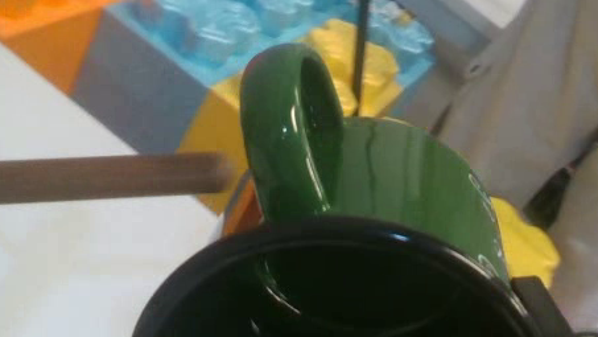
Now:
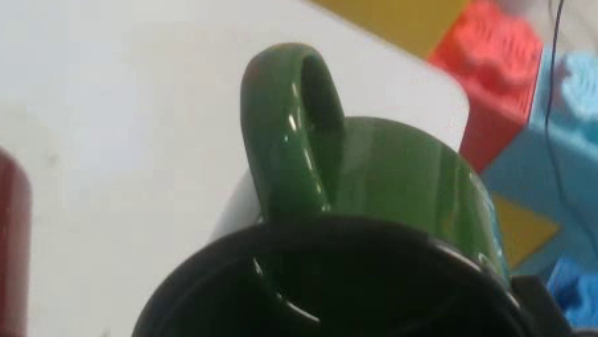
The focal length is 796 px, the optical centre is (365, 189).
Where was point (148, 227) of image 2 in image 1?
out of view
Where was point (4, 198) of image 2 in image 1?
out of view
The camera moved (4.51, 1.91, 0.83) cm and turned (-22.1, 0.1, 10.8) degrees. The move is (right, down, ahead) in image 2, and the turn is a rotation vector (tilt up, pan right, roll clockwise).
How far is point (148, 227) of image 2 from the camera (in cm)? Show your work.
Match in image 1: out of view, so can't triangulate
Depth: about 43.2 cm
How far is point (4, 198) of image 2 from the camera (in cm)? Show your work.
Match in image 1: out of view, so can't triangulate
Depth: about 30.1 cm
